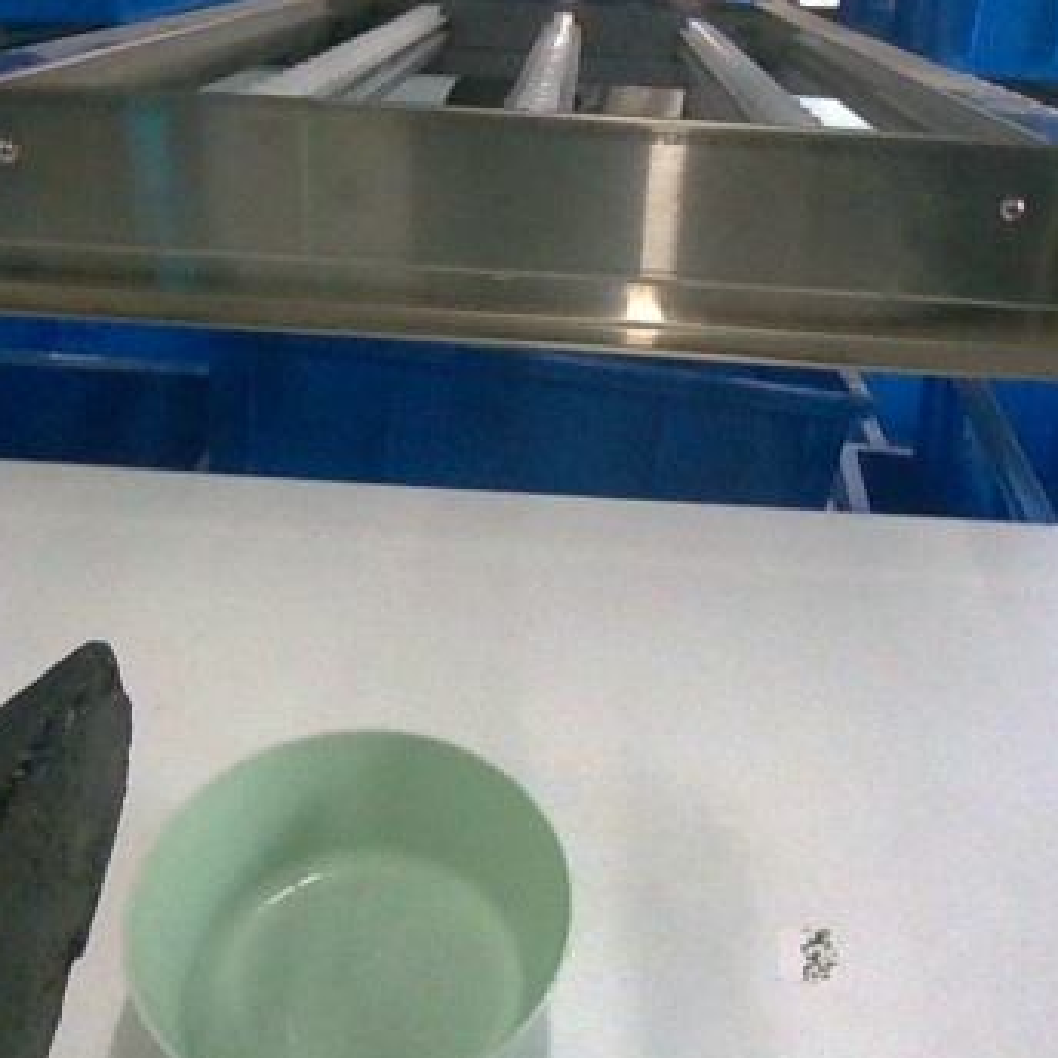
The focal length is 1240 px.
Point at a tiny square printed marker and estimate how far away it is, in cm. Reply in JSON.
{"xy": [813, 954], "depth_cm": 38.0}
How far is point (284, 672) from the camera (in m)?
0.483
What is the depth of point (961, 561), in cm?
56.9
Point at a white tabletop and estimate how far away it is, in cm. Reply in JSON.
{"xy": [813, 672], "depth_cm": 50.1}
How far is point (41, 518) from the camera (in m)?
0.562
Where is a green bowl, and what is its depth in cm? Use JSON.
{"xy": [346, 914], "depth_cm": 38.3}
